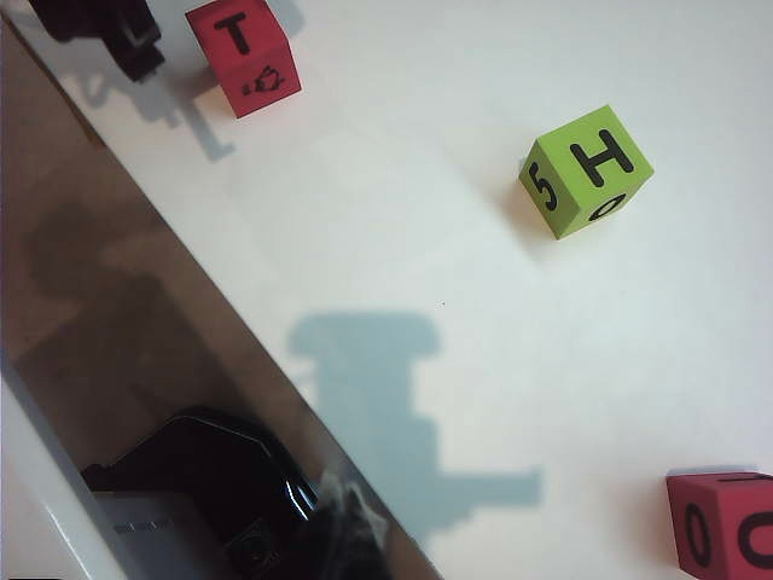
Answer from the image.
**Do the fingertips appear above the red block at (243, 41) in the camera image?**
no

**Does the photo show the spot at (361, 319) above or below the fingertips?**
above

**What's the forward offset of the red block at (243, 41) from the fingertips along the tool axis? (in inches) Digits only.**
12.3

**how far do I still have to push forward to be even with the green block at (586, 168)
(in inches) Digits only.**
9.8

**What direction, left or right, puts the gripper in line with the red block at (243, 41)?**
left

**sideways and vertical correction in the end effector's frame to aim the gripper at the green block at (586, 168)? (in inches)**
right by 4.5, down by 1.0

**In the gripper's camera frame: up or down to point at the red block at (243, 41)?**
up

